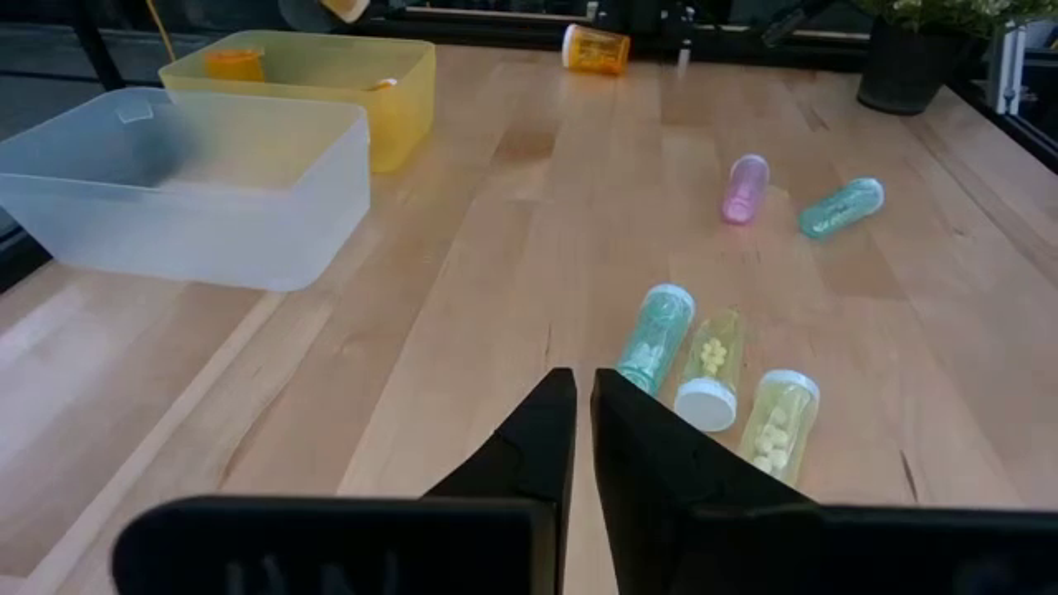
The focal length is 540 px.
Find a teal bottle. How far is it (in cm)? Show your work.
Pixel: (857, 199)
Edge pixels: (800, 229), (881, 187)
Apparent size = sqrt((881 - 800)^2 + (229 - 187)^2) = 91 px
Actual size: about 6.2 cm
Depth = focal length * actual size / apparent size = 540 * 6.2 / 91 = 36.8 cm
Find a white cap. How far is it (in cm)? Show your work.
Pixel: (706, 405)
Edge pixels: (675, 404), (736, 404)
Apparent size = 736 - 675 = 61 px
Actual size: about 2.7 cm
Depth = focal length * actual size / apparent size = 540 * 2.7 / 61 = 23.9 cm
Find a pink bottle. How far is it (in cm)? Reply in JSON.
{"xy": [748, 187], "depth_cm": 38.8}
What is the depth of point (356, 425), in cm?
24.9
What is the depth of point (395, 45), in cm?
49.2
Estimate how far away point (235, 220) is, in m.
0.287
